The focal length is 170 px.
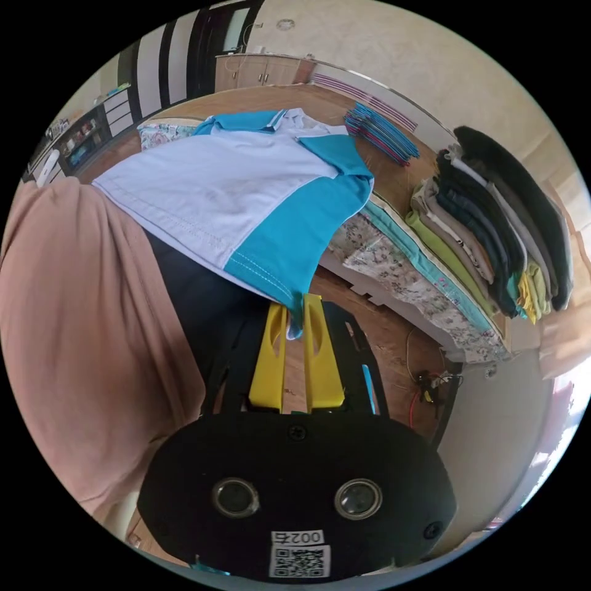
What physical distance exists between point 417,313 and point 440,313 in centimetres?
19.0

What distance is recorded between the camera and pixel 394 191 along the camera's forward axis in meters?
0.510

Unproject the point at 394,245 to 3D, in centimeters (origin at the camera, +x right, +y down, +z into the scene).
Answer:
(34.3, -18.6, 53.7)

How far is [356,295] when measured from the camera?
1.093 m

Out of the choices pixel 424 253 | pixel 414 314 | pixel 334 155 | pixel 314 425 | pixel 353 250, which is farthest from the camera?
pixel 414 314

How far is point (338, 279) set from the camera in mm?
1081

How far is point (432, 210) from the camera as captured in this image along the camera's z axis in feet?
1.330

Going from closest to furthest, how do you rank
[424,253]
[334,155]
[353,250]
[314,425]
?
[314,425], [334,155], [424,253], [353,250]

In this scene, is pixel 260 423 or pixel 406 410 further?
pixel 406 410

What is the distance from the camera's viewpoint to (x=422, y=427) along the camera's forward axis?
3.123 ft

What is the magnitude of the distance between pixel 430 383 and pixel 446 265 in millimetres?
1041

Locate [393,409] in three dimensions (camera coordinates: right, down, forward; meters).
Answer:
(0.673, 0.772, 0.945)

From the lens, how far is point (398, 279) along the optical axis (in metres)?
0.673

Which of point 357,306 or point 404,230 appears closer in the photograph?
point 404,230

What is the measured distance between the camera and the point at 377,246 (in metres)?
0.581

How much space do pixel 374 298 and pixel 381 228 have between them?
0.600 m

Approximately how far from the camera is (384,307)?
1.129m

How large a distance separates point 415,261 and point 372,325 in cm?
62.6

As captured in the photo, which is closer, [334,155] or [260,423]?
[260,423]

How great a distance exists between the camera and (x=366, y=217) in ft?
1.664

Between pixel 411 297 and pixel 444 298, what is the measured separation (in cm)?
16.2

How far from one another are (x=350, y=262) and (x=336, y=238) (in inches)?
4.94

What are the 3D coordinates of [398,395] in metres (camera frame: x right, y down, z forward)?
(0.710, 0.683, 0.978)
